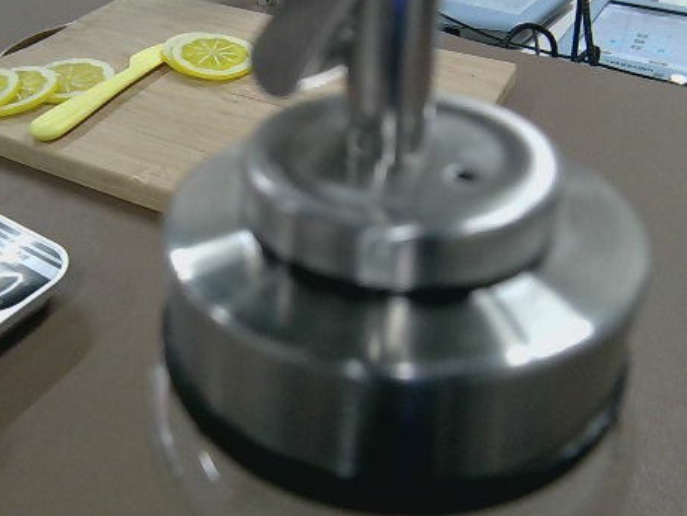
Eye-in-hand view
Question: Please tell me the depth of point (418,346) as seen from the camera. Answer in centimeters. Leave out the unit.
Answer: 16

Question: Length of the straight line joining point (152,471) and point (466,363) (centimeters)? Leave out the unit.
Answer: 15

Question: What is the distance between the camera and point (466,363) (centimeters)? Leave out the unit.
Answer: 16

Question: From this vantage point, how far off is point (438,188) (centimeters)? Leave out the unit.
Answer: 17

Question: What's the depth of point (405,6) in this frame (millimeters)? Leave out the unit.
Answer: 145

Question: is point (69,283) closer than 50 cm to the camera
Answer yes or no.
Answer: Yes.

